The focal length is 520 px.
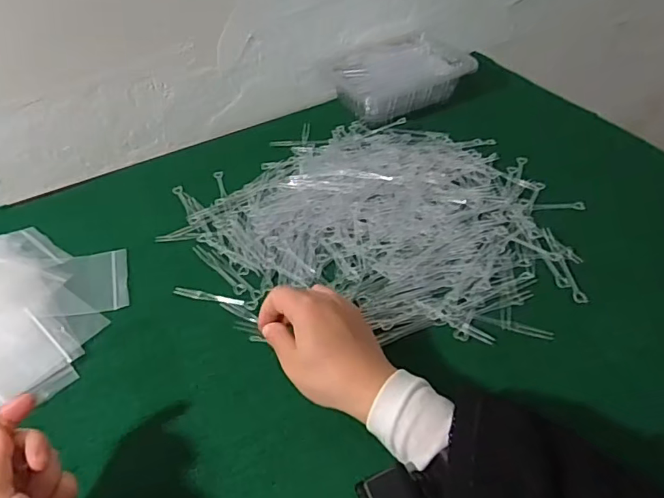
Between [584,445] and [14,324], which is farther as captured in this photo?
[14,324]

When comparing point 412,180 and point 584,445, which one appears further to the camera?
point 412,180

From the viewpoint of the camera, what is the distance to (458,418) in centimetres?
33.8

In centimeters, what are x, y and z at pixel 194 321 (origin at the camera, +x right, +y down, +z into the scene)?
(-12.8, 6.7, 47.7)

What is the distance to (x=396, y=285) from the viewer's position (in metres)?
0.498

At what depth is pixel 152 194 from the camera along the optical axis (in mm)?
606

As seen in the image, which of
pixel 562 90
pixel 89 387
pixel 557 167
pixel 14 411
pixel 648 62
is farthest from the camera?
pixel 562 90

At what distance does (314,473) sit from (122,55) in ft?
1.588

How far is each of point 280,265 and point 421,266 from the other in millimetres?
135

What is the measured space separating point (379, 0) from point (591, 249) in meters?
0.410

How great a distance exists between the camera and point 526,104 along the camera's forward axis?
2.404 ft

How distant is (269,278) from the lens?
50.9 centimetres

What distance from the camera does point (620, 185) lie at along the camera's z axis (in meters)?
0.597

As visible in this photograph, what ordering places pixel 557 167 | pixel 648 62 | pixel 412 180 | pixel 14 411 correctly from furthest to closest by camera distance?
pixel 648 62
pixel 557 167
pixel 412 180
pixel 14 411

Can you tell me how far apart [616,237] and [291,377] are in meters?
0.414

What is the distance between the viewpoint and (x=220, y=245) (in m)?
0.545

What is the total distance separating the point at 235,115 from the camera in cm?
69.4

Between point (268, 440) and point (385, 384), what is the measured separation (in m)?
0.112

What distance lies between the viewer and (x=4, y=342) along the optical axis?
43.9cm

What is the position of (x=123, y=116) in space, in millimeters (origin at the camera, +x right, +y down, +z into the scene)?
(-254, -161, 613)

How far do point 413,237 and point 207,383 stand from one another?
0.806ft

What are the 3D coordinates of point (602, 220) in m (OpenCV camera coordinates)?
(0.299, -0.032, 0.612)

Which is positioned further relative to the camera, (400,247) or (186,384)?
(400,247)
